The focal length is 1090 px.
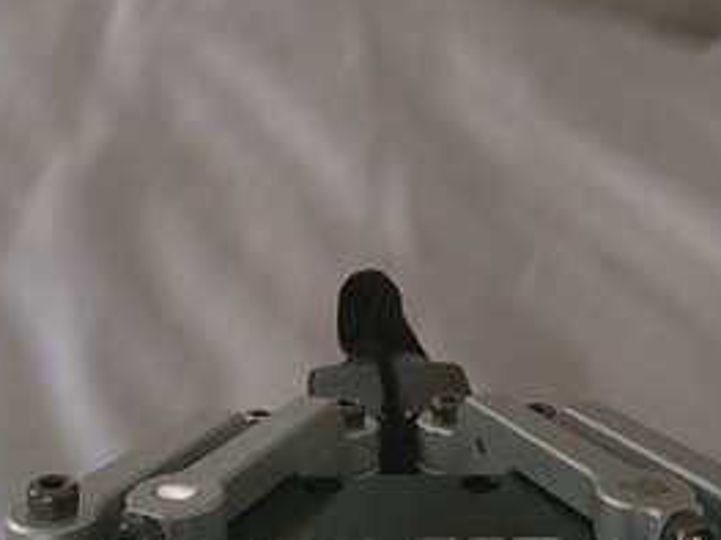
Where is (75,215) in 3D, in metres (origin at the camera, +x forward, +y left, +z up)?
(0.550, 0.146, 0.028)

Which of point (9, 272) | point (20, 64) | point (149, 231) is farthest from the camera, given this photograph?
point (20, 64)

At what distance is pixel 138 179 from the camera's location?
619mm

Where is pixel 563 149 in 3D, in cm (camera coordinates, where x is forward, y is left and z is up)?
(88.9, -16.6, 10.0)

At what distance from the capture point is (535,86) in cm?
100.9

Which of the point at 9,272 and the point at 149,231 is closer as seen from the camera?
the point at 9,272

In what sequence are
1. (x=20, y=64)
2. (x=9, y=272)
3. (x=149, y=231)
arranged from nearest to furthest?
(x=9, y=272) → (x=149, y=231) → (x=20, y=64)

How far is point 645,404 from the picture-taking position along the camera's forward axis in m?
0.581

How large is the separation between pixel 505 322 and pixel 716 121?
2.070ft

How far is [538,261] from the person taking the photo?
0.693 meters

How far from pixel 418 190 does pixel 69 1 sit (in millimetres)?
364

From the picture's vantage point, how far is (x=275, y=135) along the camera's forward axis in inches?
28.99

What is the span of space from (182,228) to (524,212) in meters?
0.275

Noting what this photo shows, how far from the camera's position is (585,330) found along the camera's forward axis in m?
0.633

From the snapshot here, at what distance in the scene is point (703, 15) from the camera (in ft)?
11.966

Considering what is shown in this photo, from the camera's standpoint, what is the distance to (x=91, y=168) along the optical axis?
0.607 meters

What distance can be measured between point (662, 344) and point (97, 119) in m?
0.372

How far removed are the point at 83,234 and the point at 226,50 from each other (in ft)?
1.147

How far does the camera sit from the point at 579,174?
33.73 inches

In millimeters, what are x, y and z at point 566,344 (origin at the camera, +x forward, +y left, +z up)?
(612, -113, -40)

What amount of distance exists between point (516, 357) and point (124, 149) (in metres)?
0.262

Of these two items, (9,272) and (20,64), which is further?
(20,64)
